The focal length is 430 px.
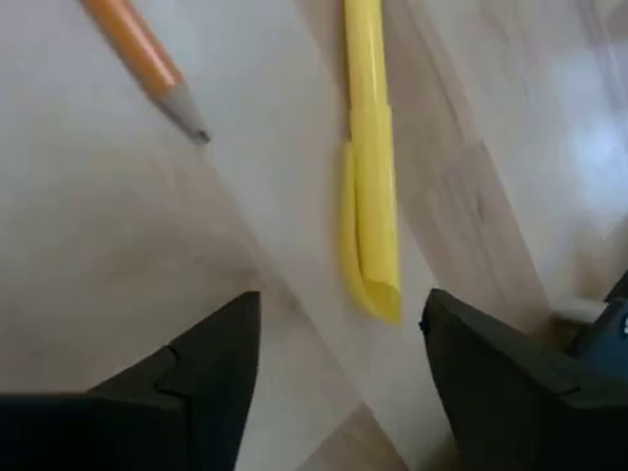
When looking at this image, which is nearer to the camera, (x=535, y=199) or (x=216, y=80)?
(x=216, y=80)

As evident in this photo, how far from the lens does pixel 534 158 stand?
165 mm

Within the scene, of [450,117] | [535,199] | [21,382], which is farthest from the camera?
[535,199]

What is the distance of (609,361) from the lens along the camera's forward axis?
15.4cm

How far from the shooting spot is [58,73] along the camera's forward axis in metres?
0.088

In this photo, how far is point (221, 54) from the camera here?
10.5 centimetres

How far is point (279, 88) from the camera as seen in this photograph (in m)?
0.113

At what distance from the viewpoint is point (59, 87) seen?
0.088 meters

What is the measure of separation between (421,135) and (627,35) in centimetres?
13.1

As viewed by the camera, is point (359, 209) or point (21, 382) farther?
point (359, 209)

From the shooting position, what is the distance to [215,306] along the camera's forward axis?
0.107 metres

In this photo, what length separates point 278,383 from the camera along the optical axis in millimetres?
117

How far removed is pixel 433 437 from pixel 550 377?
96 millimetres

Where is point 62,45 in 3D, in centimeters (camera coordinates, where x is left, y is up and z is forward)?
(5.3, 4.0, 8.8)

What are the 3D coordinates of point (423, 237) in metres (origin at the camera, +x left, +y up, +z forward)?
(-0.035, -0.001, 0.139)

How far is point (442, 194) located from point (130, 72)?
100mm

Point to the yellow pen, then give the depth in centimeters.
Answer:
(366, 170), 12.0 centimeters

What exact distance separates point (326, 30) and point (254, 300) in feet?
0.253
